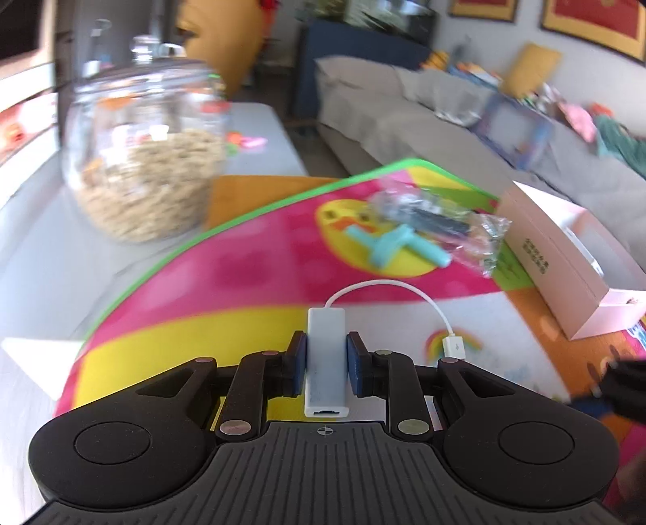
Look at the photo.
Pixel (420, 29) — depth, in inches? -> Around 70.1 in.
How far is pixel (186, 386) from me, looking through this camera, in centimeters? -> Around 7.4 cm.
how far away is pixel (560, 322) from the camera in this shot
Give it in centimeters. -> Around 22.8 cm.
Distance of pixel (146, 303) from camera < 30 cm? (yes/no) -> Yes.
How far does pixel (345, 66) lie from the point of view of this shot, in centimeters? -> Around 163.3 cm.
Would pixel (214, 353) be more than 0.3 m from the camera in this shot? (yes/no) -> No.
